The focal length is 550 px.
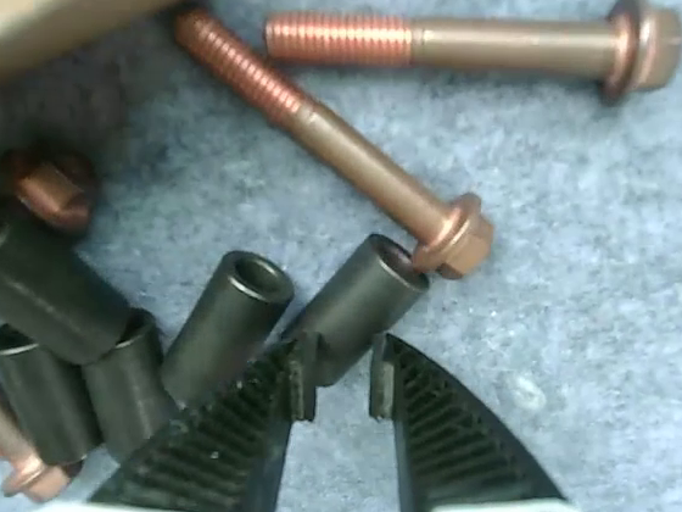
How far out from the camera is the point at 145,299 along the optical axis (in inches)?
5.27

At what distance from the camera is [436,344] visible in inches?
5.42

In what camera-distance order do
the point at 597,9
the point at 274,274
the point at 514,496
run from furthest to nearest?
the point at 274,274 → the point at 597,9 → the point at 514,496

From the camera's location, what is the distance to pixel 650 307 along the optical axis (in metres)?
0.132

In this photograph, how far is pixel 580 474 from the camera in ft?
0.514

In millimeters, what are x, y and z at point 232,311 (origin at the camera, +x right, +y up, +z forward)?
(-23, -12, 117)

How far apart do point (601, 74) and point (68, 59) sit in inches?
4.04

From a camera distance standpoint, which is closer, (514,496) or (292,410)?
(514,496)

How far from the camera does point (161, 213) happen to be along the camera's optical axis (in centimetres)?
12.4

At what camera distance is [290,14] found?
3.99 inches

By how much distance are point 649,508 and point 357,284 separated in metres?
0.121

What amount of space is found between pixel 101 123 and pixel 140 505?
7.5 cm

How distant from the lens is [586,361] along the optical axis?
0.140 metres

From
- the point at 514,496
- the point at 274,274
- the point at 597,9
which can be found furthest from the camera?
the point at 274,274

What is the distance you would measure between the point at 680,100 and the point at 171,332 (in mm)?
126

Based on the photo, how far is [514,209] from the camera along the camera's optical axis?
4.80 inches

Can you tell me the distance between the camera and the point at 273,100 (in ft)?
0.347

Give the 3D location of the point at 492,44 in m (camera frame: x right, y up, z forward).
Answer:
(0.027, 0.038, 0.098)

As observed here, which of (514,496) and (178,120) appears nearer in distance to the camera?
(514,496)

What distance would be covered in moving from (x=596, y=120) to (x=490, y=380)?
6.9cm

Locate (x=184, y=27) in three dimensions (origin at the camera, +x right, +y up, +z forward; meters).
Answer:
(-0.029, 0.042, 0.102)
